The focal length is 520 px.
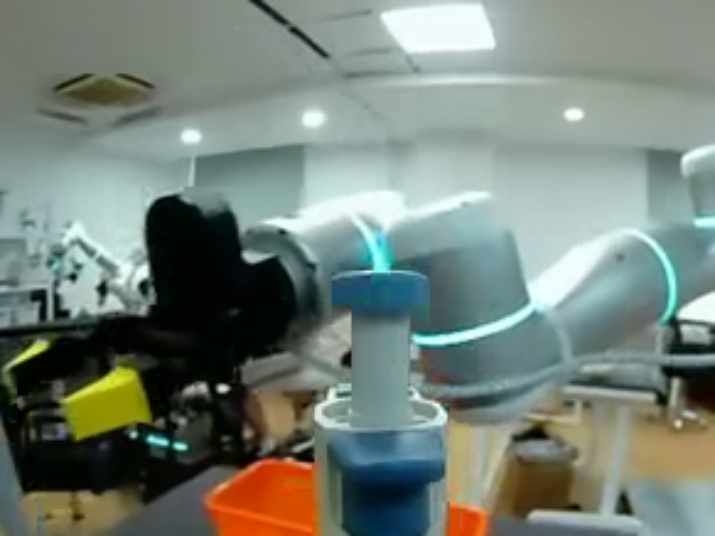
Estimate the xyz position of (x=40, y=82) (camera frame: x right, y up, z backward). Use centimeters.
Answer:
(-246.2, 158.6, -339.9)

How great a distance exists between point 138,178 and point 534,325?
622.0cm

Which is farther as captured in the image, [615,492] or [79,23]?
[79,23]

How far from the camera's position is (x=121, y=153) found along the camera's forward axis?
5532mm

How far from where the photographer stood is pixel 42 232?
4495 mm

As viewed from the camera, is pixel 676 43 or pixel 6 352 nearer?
pixel 6 352

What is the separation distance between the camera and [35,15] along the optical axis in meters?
2.41

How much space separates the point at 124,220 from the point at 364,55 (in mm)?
3525

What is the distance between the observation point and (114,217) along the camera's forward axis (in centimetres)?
547.1

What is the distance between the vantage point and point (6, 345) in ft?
4.31

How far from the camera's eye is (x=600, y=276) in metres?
0.42

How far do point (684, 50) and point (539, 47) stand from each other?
97.6 centimetres

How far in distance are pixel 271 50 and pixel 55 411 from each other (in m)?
2.88

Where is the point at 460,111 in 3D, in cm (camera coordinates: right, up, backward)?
(89.8, 142.3, -448.4)

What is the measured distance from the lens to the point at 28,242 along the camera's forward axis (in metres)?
4.34

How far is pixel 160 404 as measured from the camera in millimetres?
237

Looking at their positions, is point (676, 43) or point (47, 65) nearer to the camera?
point (676, 43)
